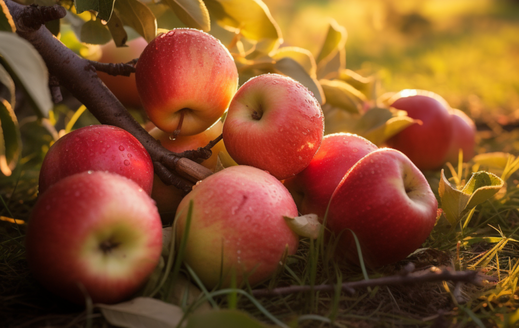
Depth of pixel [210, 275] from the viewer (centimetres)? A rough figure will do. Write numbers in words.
thirty-four centimetres
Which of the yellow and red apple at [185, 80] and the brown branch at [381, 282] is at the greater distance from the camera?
the yellow and red apple
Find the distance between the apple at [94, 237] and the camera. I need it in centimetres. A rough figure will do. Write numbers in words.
thirty-one centimetres
